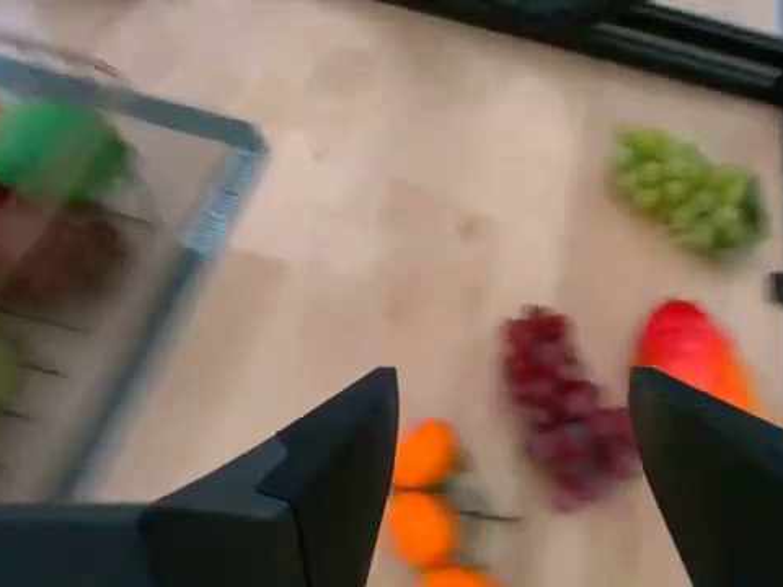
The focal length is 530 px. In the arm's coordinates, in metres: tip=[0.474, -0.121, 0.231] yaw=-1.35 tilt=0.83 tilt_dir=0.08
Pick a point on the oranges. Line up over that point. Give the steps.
Oranges: at (424, 488)
Spot straight below the gripper: (431, 497)
Gap right in the image ≈ -0.004 m
Gap up in the image ≈ 0.005 m
Image right, in the arm's axes = (cos(yaw), sin(yaw)) = (cos(-1.35), sin(-1.35)) = (0.219, -0.976)
Image up, in the arm's axes = (-sin(yaw), cos(yaw)) = (0.976, 0.219)
Move = gap right × image right + gap up × image up = -0.004 × (0.219, -0.976) + 0.005 × (0.976, 0.219) = (0.004, 0.005) m
New position = tip + move = (0.474, -0.121) + (0.004, 0.005) = (0.478, -0.116) m
Length of the move = √(0.004² + 0.005²) = 0.006 m
Lined up already (within 0.02 m)? 0.006 < 0.02, so yes
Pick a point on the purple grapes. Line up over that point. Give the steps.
Purple grapes: at (558, 406)
Spot straight below the gripper: (431, 497)
Gap right in the image ≈ 0.072 m
Gap up in the image ≈ 0.050 m
Image right, in the arm's axes = (cos(yaw), sin(yaw)) = (cos(-1.35), sin(-1.35)) = (0.219, -0.976)
Image up, in the arm's axes = (-sin(yaw), cos(yaw)) = (0.976, 0.219)
Move = gap right × image right + gap up × image up = 0.072 × (0.219, -0.976) + 0.050 × (0.976, 0.219) = (0.065, -0.059) m
New position = tip + move = (0.474, -0.121) + (0.065, -0.059) = (0.539, -0.180) m
Length of the move = √(0.065² + (-0.059)²) = 0.088 m
Lined up already (within 0.02 m)? 0.088 ≥ 0.02, so no
